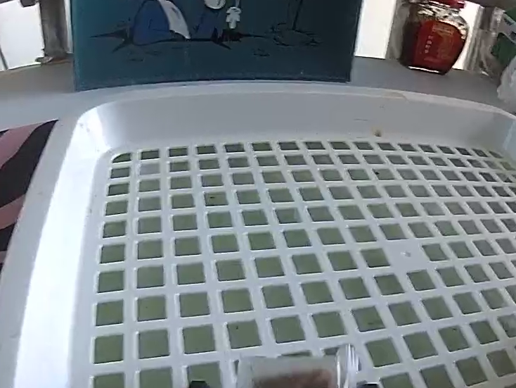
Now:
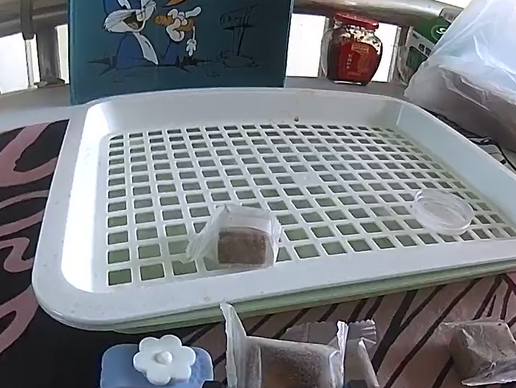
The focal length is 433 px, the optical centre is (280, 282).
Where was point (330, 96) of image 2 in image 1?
[424, 102]
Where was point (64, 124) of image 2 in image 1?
[48, 132]
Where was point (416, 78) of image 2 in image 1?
[512, 76]
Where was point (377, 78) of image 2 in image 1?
[457, 66]
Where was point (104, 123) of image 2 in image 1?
[101, 138]
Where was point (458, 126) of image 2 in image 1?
out of view
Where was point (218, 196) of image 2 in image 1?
[273, 296]
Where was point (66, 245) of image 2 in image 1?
out of view
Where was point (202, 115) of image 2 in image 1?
[248, 125]
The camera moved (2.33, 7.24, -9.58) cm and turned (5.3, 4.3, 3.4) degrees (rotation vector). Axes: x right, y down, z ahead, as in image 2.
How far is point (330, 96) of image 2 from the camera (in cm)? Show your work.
Match in image 1: (424, 102)
Lens distortion: too large to triangulate
Estimated depth ≈ 37.3 cm
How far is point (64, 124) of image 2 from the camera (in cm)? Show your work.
Match in image 1: (48, 132)
Lens distortion: too large to triangulate
Estimated depth ≈ 33.7 cm
